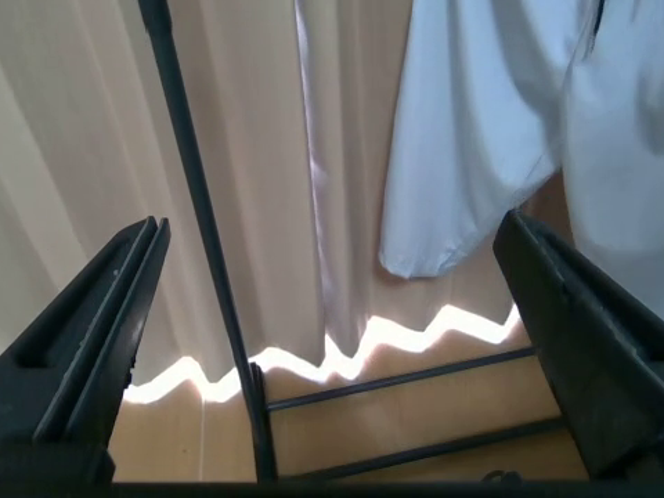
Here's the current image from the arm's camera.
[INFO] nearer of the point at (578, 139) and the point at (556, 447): The point at (578, 139)
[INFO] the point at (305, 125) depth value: 66.3 centimeters
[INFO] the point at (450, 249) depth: 82.6 centimeters
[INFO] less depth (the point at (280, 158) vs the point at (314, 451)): The point at (280, 158)
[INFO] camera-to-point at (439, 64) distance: 63.7 centimeters
